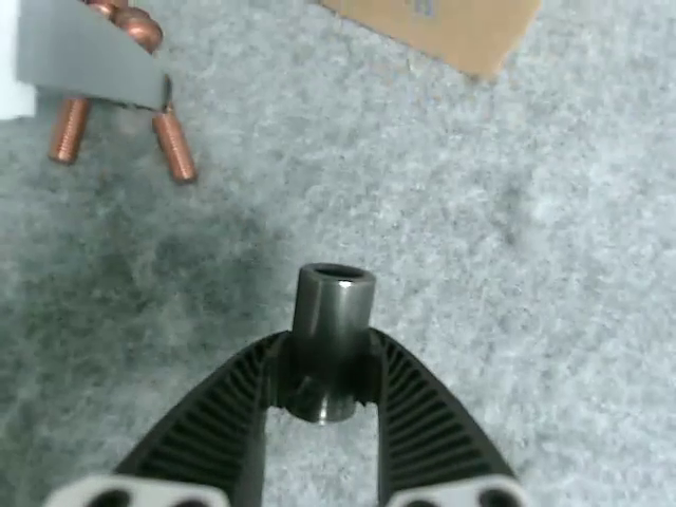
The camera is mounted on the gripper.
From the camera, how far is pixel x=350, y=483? Close to 16.4 cm.
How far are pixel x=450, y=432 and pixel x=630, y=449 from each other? My estimate is 12.8 cm.
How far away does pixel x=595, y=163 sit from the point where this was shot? Approximately 20.6 cm.
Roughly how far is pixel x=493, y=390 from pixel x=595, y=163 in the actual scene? Straight line: 10.8 cm.
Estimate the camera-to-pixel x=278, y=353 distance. It's roughly 11.0 cm from the lens.
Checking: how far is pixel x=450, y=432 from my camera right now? 8.9 cm, roughly.
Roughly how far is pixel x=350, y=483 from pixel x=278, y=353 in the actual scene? They're about 7.9 cm apart.
